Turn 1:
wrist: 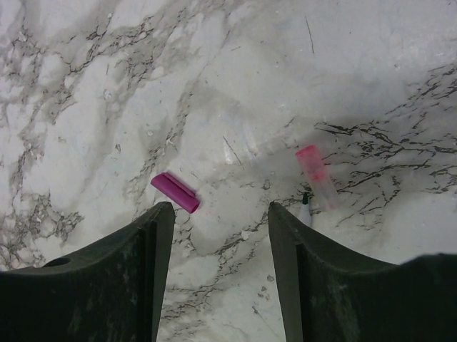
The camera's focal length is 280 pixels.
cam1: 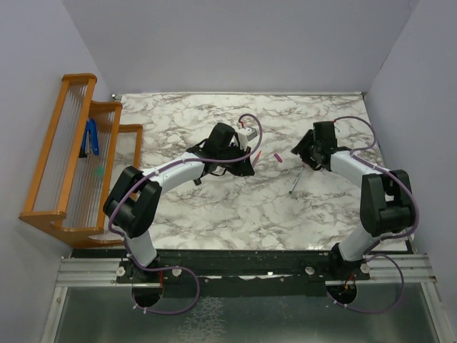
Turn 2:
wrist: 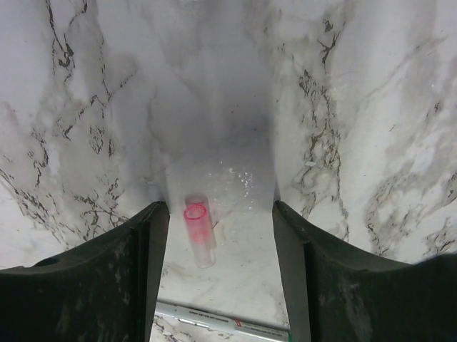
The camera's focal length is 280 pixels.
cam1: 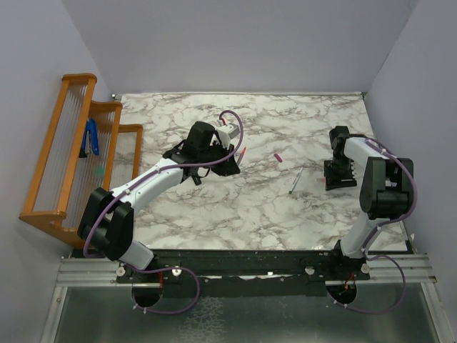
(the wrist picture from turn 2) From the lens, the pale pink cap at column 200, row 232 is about 16.3 cm away.
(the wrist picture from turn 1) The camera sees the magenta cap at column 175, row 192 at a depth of 21.6 cm.
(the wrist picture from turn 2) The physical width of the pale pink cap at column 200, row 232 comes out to 1.4 cm.
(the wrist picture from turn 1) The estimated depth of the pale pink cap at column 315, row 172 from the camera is 17.0 cm.
